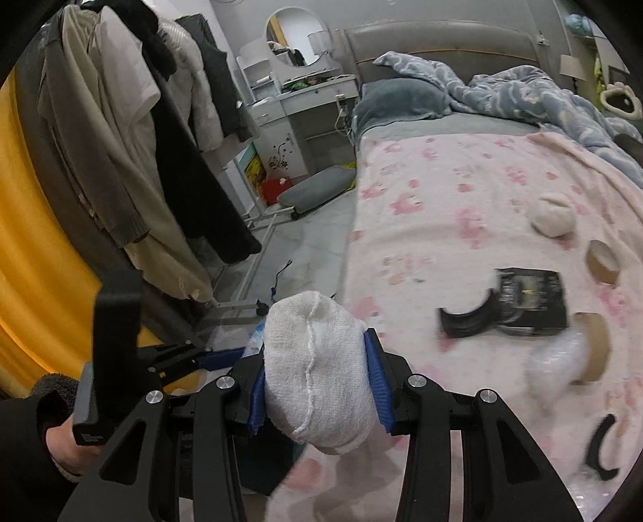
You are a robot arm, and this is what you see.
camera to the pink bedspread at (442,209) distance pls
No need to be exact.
285 mm.

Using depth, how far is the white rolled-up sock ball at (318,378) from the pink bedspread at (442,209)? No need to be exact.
278 mm.

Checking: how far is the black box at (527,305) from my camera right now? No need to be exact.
133 mm.

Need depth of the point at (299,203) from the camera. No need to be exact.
1325 mm.

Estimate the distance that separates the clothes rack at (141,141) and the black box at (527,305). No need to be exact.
724 mm.

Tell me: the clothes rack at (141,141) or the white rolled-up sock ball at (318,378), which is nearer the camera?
The white rolled-up sock ball.

